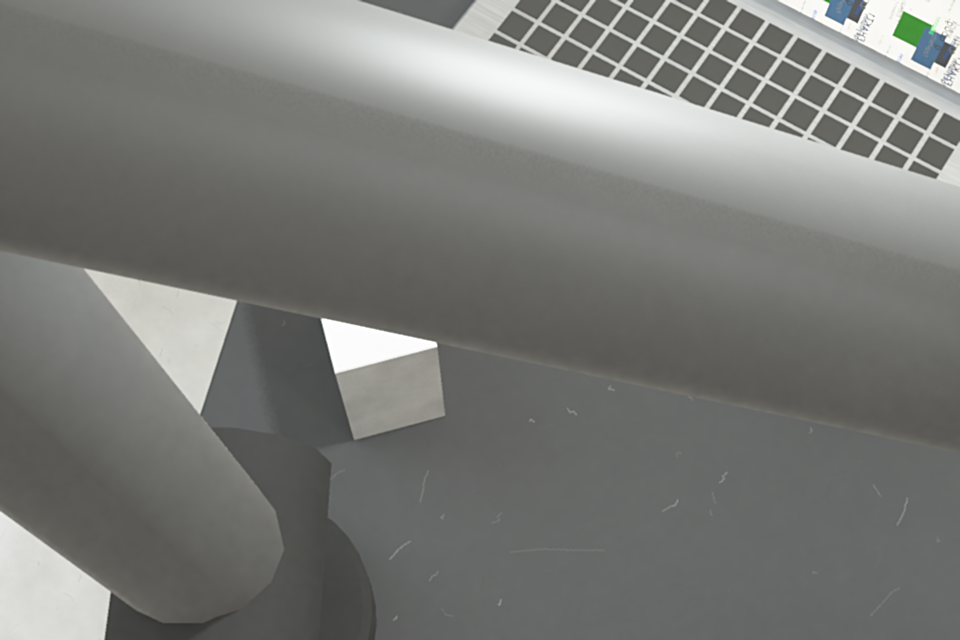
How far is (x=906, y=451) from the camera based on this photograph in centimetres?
77.9

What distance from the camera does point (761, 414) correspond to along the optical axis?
0.79 meters

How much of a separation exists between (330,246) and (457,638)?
47.9cm

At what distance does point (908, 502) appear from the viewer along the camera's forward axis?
767mm

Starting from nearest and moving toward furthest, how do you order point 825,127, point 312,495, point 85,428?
point 85,428, point 312,495, point 825,127

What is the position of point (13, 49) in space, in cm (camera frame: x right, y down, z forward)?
(-8.3, -4.8, 26.4)

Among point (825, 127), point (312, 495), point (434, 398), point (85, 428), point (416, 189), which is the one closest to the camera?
point (416, 189)

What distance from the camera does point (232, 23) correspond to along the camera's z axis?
284 mm

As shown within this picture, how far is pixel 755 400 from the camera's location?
0.36 m

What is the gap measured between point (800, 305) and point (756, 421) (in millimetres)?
458

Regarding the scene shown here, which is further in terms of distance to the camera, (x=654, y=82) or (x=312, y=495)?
(x=654, y=82)

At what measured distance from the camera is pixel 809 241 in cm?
33.7

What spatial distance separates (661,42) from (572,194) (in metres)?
0.58

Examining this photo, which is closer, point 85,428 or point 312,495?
point 85,428

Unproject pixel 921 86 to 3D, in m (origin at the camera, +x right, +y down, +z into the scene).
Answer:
(0.256, -0.135, 0.857)

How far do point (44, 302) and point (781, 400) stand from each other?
18.8cm

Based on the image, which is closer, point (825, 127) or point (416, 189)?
point (416, 189)

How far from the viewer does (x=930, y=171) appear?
0.83 m

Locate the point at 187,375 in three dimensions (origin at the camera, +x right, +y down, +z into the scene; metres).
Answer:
(-0.327, 0.062, 1.653)

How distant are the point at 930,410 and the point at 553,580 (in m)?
0.41

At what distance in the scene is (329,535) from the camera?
0.73 metres

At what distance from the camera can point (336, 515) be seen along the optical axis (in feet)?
2.53

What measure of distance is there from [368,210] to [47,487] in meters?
0.19
